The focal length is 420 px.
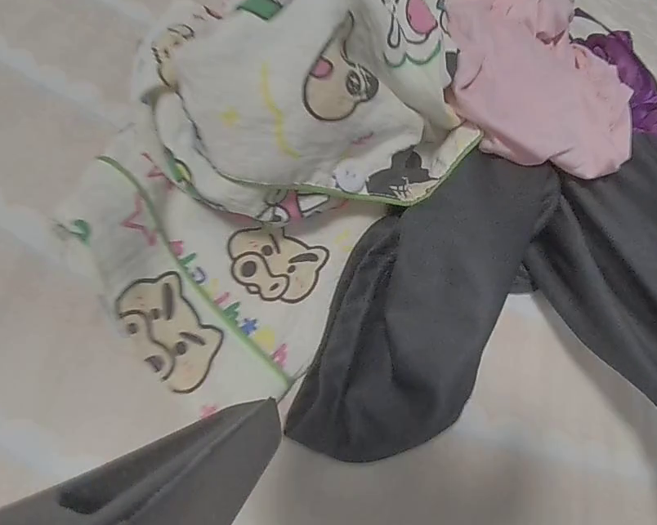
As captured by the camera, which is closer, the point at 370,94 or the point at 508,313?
the point at 370,94

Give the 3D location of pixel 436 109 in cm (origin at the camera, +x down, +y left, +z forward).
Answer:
(-7.3, -4.9, 19.0)

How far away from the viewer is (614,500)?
190 mm

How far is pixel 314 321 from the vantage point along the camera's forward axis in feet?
0.660

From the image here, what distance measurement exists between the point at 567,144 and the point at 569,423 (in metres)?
0.160

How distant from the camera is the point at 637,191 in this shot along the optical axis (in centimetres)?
20.5

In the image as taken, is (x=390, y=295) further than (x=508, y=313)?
No

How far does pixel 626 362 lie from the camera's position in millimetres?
178

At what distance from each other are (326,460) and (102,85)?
0.751ft

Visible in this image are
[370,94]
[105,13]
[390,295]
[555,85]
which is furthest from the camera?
[105,13]

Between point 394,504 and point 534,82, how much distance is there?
0.786ft

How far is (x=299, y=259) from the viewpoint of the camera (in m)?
0.214

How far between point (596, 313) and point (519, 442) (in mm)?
80

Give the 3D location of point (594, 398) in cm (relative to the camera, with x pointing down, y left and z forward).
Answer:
(8.8, -15.2, 21.7)

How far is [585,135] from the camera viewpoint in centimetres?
20.7

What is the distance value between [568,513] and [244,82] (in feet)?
0.834

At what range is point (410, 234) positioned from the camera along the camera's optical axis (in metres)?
0.197

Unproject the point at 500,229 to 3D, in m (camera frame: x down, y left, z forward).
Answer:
(-0.015, -0.083, 0.195)

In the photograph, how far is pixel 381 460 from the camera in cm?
18.6

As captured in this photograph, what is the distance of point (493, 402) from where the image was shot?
0.207 m

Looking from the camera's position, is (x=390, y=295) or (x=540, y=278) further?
(x=540, y=278)

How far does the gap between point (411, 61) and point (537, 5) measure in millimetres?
156

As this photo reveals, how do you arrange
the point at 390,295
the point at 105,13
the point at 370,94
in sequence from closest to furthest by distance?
the point at 370,94
the point at 390,295
the point at 105,13
